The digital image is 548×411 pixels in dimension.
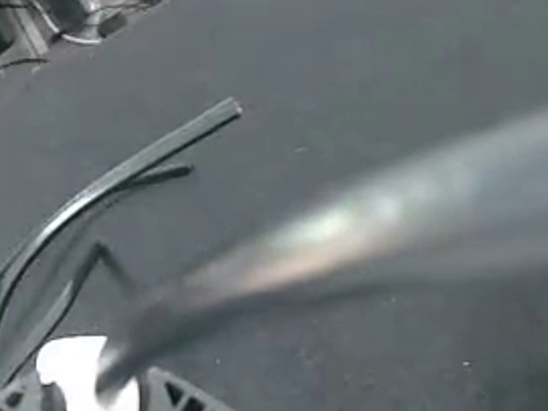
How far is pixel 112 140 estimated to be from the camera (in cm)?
40.2

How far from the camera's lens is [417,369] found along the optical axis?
0.946 ft

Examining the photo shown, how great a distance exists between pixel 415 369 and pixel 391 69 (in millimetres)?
136

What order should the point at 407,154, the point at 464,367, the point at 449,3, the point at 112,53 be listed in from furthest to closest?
the point at 112,53 > the point at 449,3 > the point at 407,154 > the point at 464,367

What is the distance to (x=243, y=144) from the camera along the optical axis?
37.5 centimetres

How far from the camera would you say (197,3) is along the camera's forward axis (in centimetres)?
44.6

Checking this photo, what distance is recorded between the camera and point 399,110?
1.182 feet

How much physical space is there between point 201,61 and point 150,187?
0.072 metres

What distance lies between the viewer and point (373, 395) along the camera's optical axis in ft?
0.941

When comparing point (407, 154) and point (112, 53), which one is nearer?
point (407, 154)

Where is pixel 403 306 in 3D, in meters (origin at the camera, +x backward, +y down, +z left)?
(-0.304, 0.033, -0.042)

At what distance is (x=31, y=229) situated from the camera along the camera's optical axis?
1.255 feet

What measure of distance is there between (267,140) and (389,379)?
122 millimetres

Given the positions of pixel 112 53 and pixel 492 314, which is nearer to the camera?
pixel 492 314

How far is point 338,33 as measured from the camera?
15.73 inches

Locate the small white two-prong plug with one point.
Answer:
[87,365]

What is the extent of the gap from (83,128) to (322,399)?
0.186 meters

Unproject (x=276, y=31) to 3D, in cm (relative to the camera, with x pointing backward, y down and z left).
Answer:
(-41.4, -7.6, 0.0)
